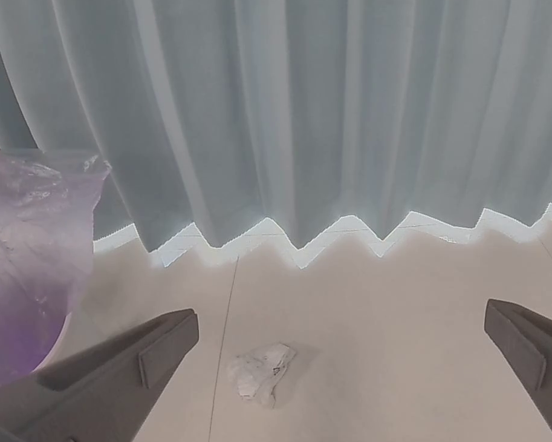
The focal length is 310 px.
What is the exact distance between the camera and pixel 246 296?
709mm

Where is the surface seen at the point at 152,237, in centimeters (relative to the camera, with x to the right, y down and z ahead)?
(-30.5, 4.4, 77.8)

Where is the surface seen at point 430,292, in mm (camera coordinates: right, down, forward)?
(325, 165, 629)

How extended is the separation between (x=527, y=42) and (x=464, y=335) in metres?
0.569

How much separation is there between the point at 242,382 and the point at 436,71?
631 mm

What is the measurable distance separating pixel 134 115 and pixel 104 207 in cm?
32.8

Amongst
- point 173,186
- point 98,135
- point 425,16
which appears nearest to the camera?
point 425,16

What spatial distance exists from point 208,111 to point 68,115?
357 millimetres

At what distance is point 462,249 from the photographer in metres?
0.682

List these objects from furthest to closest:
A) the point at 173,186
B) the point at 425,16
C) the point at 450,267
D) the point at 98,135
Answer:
1. the point at 173,186
2. the point at 450,267
3. the point at 98,135
4. the point at 425,16

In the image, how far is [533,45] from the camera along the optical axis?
1.251 feet

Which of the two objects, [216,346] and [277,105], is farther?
[216,346]

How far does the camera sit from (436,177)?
64.5 cm

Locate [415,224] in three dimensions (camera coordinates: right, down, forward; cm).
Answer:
(35.7, 1.7, 76.5)

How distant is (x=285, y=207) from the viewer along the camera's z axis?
693 mm

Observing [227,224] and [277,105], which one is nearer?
[277,105]

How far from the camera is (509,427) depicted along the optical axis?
40.4 cm

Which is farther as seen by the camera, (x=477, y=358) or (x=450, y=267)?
(x=450, y=267)

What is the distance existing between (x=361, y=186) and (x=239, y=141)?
293 mm

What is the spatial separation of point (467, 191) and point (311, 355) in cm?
48.8

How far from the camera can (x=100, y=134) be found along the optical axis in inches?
22.62

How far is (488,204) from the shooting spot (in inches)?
26.63

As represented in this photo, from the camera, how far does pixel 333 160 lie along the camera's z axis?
0.656m
